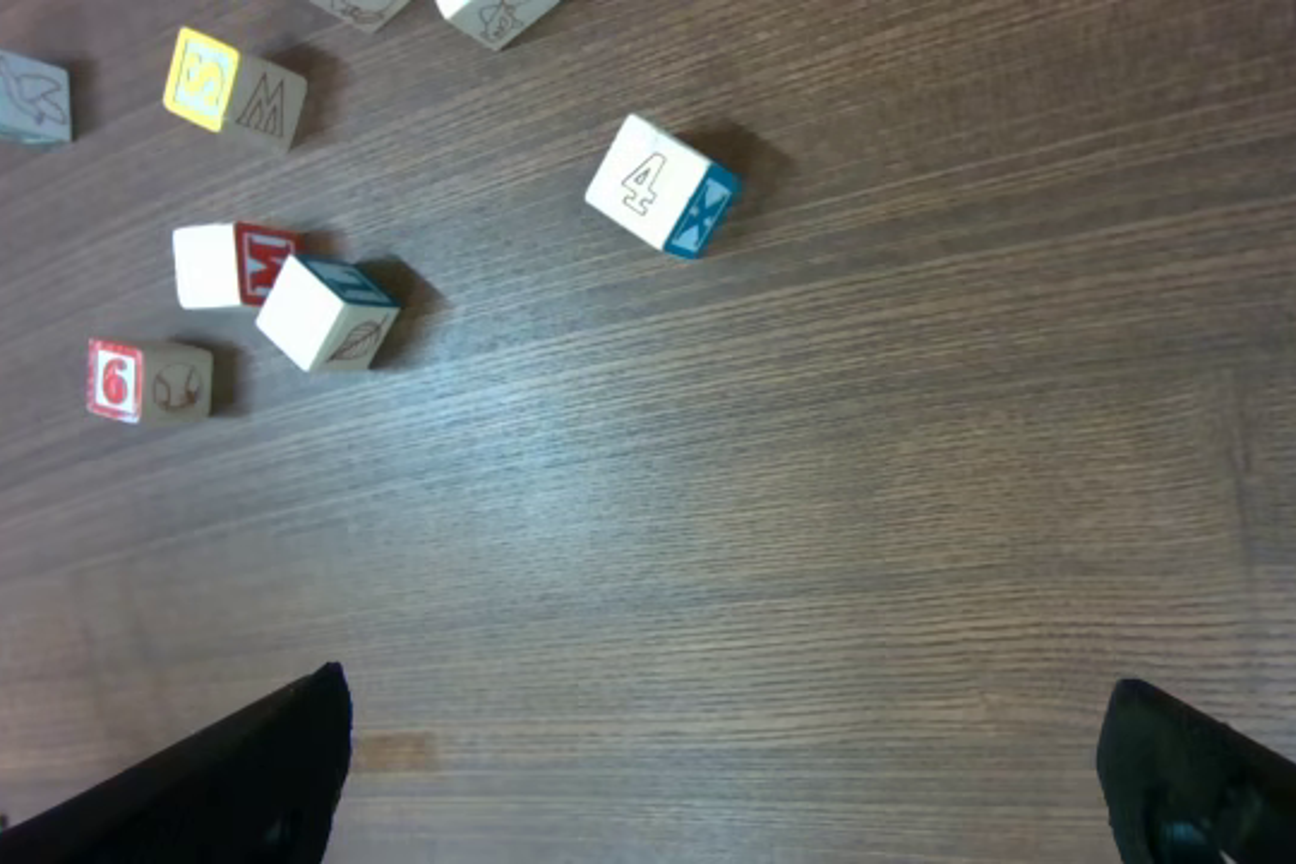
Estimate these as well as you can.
In reality, the cube located at <661, 190> is thirty-nine millimetres wide.
The camera is separated from the block located at <330, 313> by two hundred sixty-eight millimetres.
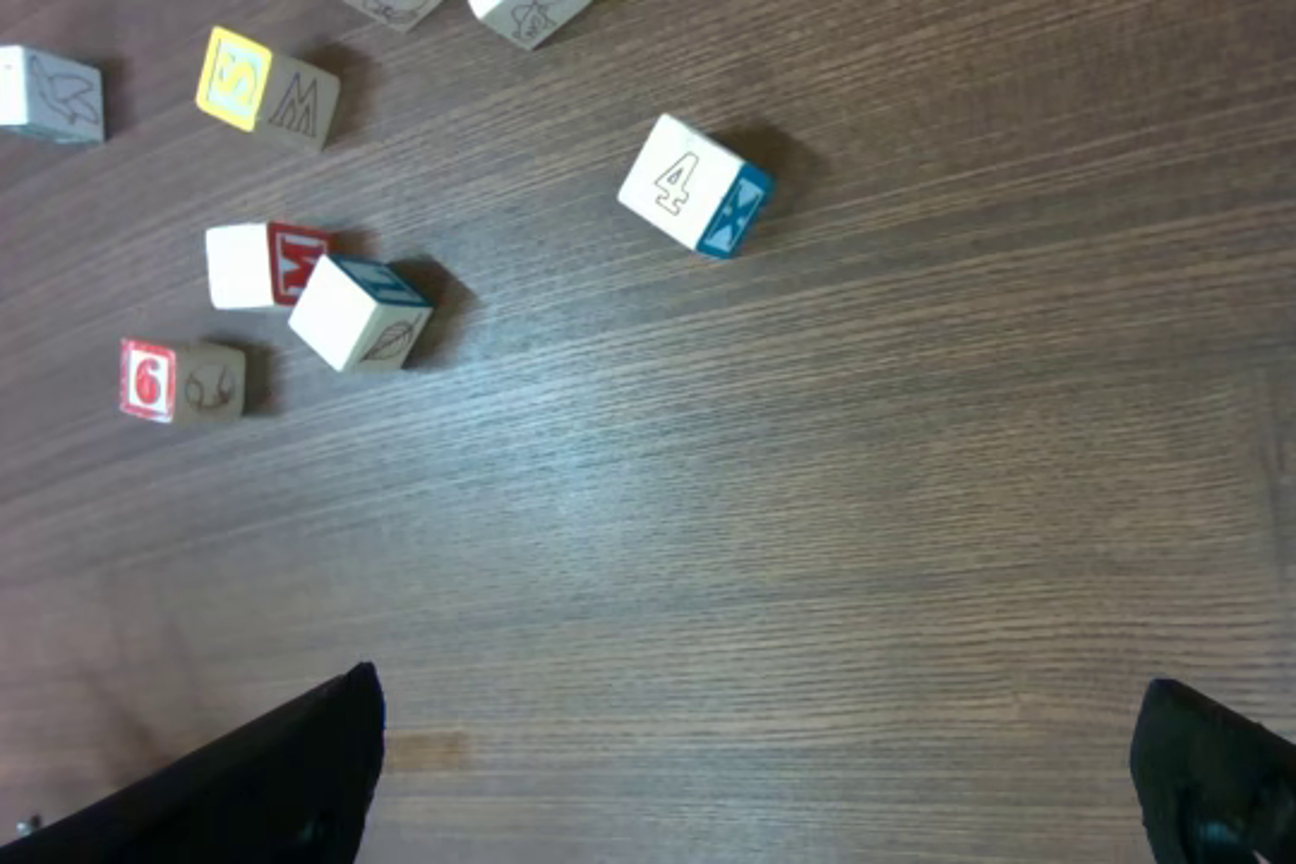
In reality, the block located at <694, 190> is forty millimetres wide.
The camera is separated from the cube located at <49, 85> by three hundred sixteen millimetres.
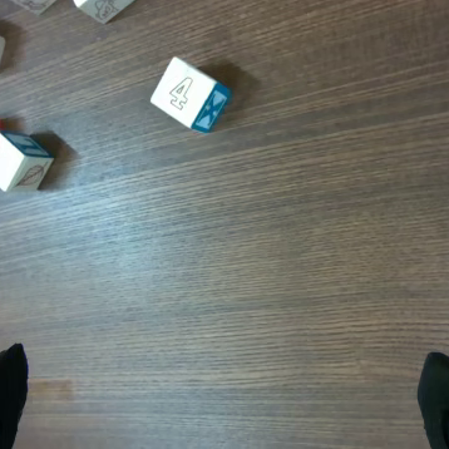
The camera is separated from the block located at <192, 97> by two hundred twenty-eight millimetres.
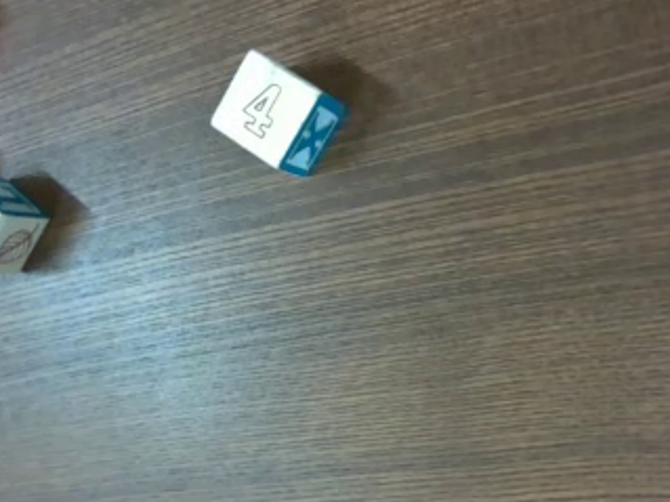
The camera is separated from the block located at <280, 116> by two hundred twenty-nine millimetres.
